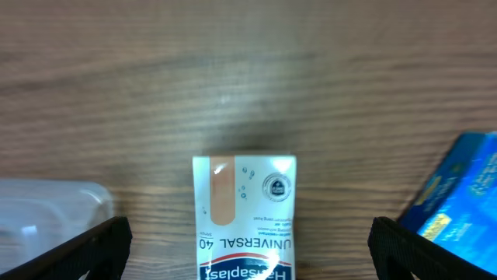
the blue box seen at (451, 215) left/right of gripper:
right
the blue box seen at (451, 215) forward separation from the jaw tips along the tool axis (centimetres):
8.6
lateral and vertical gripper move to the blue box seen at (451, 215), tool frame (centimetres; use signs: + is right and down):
[16.4, 6.8]
